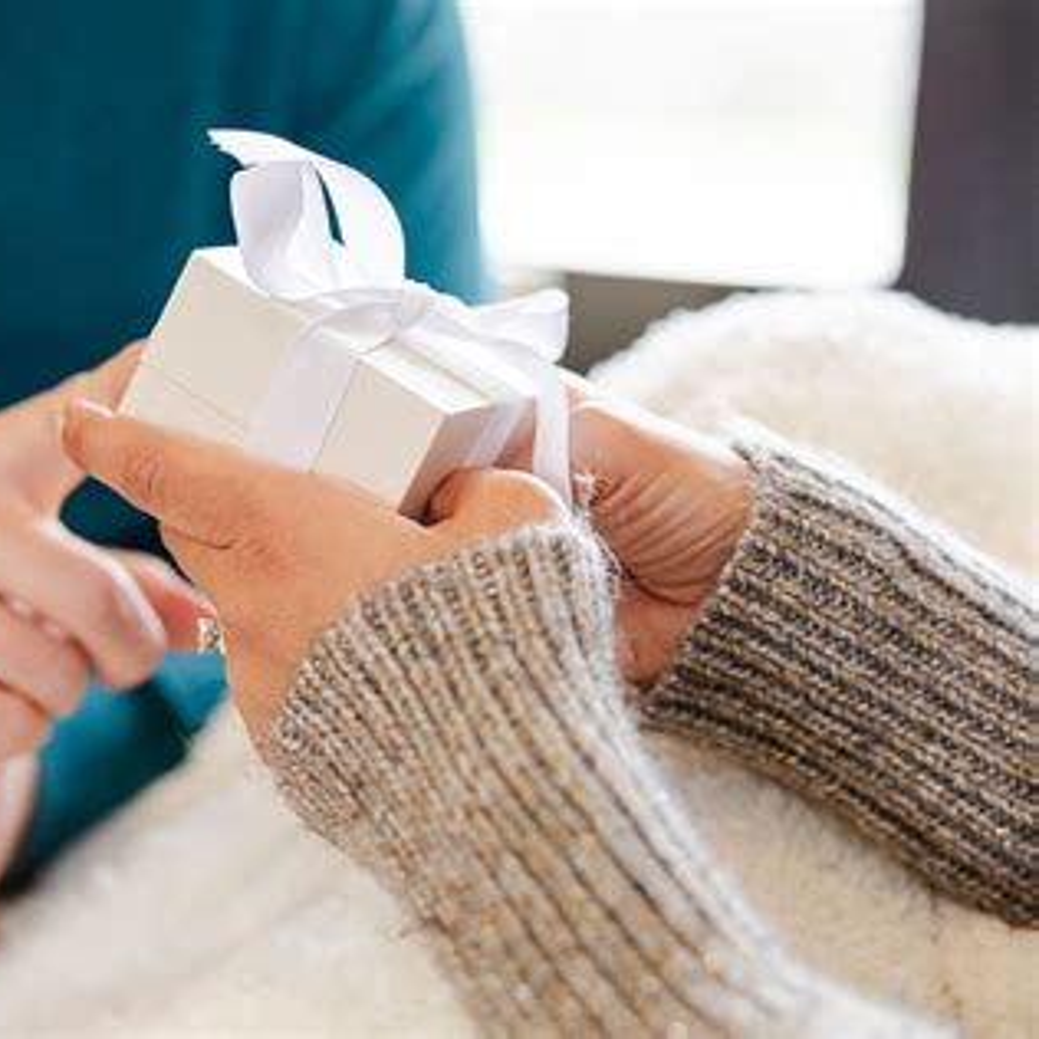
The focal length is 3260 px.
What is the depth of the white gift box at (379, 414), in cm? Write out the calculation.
Opposite edges: (165, 305), (493, 460)
Real span ≈ 7.9 cm
Apparent span = √((493 − 165)² + (460 − 305)²) = 363 px
Depth = focal length × real span / apparent span = 3260 × 7.9 / 363 = 70.9 cm
